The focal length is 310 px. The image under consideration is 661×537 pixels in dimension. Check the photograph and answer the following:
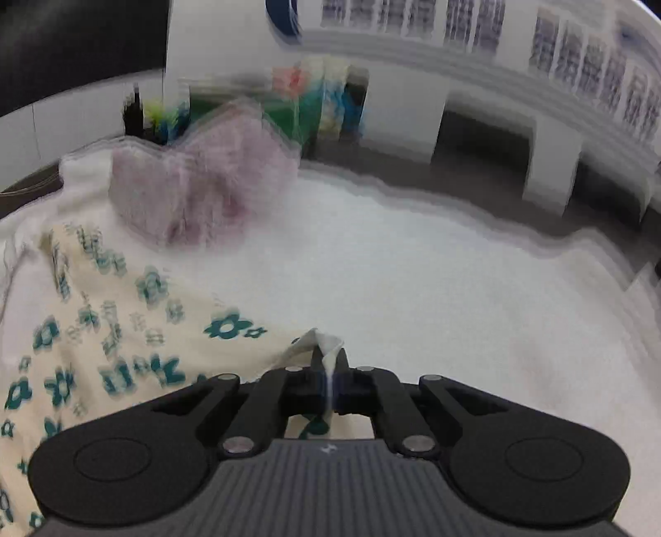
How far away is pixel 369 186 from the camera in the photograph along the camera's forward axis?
494 millimetres

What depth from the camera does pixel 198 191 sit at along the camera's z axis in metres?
0.291

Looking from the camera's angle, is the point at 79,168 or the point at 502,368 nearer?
the point at 502,368

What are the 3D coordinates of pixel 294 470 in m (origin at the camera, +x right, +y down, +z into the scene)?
(-0.007, 0.035, 0.050)

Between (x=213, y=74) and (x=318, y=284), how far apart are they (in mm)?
2743

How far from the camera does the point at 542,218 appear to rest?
546 mm

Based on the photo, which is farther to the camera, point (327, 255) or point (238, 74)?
point (238, 74)

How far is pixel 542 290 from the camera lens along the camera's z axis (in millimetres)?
311

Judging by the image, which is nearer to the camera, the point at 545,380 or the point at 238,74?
the point at 545,380

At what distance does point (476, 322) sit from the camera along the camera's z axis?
0.260 meters

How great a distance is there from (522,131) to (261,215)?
53.13 inches

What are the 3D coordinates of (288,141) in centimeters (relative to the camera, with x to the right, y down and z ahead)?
(-8.3, -27.2, 55.5)

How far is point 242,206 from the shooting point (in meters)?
0.334

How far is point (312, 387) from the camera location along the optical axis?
0.091m

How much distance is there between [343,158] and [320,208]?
270 millimetres

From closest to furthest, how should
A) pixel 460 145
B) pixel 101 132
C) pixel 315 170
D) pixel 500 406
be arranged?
pixel 500 406, pixel 315 170, pixel 460 145, pixel 101 132

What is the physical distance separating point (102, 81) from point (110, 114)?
27.1 centimetres

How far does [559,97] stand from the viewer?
1.476m

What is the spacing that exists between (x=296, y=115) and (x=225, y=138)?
296mm

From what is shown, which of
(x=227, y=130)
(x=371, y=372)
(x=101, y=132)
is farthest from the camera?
(x=101, y=132)

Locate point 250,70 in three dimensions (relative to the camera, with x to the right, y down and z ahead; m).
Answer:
(-0.665, -1.727, 2.048)

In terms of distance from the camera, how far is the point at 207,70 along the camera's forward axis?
2078mm

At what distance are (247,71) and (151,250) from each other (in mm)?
2503
